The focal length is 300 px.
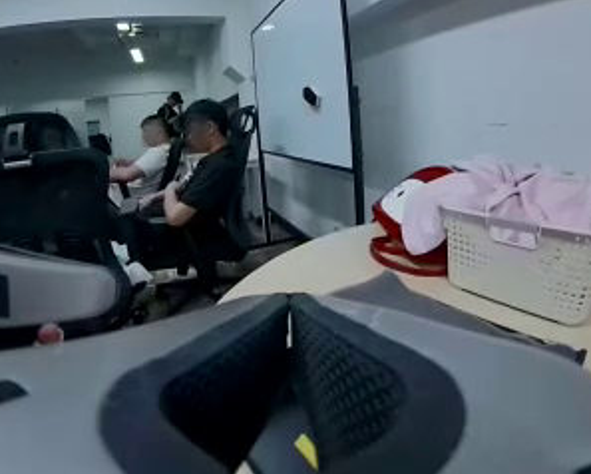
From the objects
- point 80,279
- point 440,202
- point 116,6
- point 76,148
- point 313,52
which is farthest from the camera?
point 116,6

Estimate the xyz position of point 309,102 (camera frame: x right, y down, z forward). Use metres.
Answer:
(0.063, -0.570, 1.195)

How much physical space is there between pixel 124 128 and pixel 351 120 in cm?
440.0

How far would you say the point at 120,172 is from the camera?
1918mm

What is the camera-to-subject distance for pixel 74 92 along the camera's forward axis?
3603 millimetres

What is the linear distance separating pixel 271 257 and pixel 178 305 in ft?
2.68

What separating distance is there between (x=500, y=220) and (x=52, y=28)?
3514 mm

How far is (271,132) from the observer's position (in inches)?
71.28

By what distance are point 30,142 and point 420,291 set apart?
41.88 inches

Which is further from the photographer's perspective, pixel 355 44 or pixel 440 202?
pixel 355 44

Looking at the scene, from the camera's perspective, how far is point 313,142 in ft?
4.34

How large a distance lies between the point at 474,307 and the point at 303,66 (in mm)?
1204

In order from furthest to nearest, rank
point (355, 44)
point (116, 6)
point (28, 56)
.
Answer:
point (28, 56), point (116, 6), point (355, 44)

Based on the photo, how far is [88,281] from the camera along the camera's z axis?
12.7cm

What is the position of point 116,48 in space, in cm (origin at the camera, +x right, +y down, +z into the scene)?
(-284.3, -275.4, 358.9)

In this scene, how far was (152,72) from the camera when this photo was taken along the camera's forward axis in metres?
3.94

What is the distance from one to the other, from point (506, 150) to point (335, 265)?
25.29 inches

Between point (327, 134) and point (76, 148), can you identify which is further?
point (327, 134)

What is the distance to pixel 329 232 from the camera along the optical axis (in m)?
2.00

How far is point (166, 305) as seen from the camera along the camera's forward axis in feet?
5.63

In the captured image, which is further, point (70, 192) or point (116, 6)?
point (116, 6)

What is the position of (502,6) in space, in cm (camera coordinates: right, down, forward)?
(61.0, -60.6, 58.6)

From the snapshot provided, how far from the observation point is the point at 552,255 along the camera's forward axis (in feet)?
1.08
